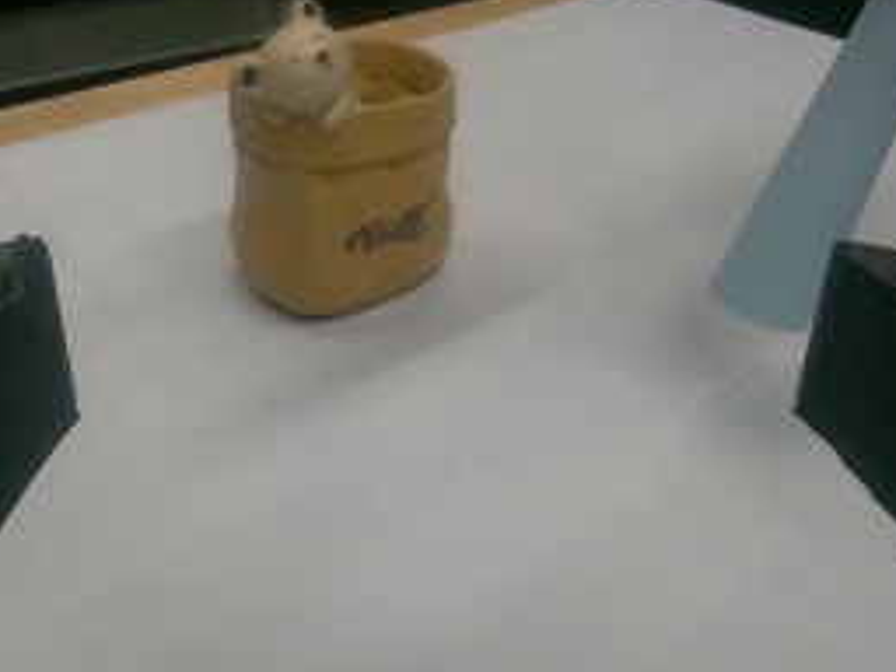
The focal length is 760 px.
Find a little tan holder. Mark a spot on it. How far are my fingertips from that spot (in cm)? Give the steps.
Where the fingertips would meet: at (437, 283), depth ≈ 10.8 cm
Little tan holder: at (344, 211), depth ≈ 25.0 cm
Forward = object depth − fingertip depth = 25.0 − 10.8 = 14.2 cm
Right of the fingertips ≈ -2.4 cm
Down from the fingertips ≈ -3.0 cm
Total distance = √(forward² + right² + down²) = √(14.2² + (-2.4)² + (-3.0)²) = 14.7 cm
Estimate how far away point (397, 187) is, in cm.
25.6
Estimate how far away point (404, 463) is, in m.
0.225
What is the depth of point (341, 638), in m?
0.182
